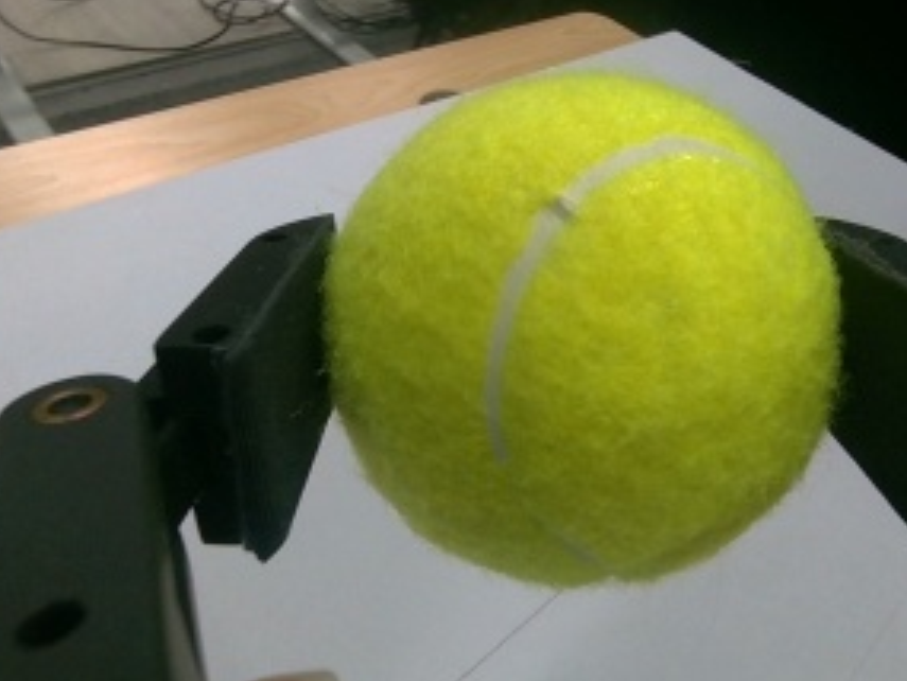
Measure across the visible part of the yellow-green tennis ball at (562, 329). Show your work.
Physical size ≈ 6.7 cm
Edges: (328, 342), (837, 315)
Size in the image = √((837 − 328)² + (342 − 315)²) = 510 px
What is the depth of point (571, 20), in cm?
67.5
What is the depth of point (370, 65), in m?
0.548
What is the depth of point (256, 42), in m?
1.908
